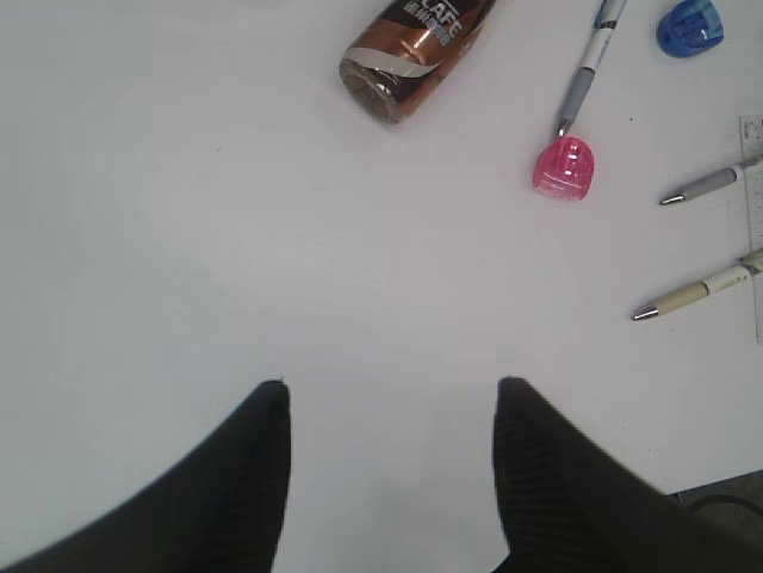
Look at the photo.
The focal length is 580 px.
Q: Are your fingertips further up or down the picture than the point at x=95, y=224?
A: Down
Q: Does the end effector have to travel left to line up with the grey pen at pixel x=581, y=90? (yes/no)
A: No
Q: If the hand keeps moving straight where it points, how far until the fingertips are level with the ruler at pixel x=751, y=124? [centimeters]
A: 33.5 centimeters
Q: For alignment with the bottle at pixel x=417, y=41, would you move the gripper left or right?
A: Right
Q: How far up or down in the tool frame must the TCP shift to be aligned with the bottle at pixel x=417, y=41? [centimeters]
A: Up 7.2 centimeters
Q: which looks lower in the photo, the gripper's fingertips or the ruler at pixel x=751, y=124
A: The gripper's fingertips
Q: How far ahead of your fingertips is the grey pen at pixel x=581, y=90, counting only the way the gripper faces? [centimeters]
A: 32.9 centimeters
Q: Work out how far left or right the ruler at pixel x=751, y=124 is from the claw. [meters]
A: Right 0.262 meters
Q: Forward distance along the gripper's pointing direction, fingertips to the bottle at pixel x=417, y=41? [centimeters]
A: 28.2 centimeters
